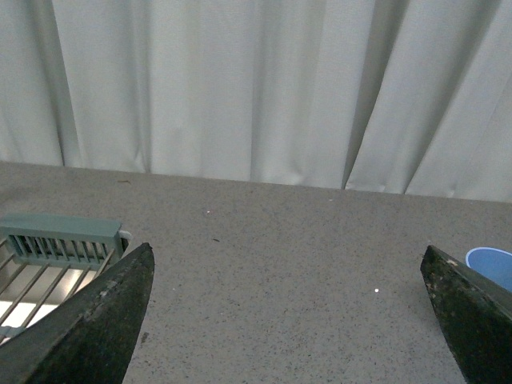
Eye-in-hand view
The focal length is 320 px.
(1) State the gripper-frame displacement from the fingertips to the blue cup. Use mm. No need to be exact. Count right and up and forward as positive.
Solution: (280, -199, 216)
